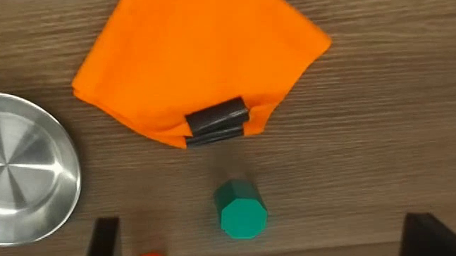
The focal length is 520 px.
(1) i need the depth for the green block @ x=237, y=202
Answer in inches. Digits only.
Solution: 17.1
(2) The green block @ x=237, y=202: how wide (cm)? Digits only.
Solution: 3.8
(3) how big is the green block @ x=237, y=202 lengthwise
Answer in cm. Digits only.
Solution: 5.4
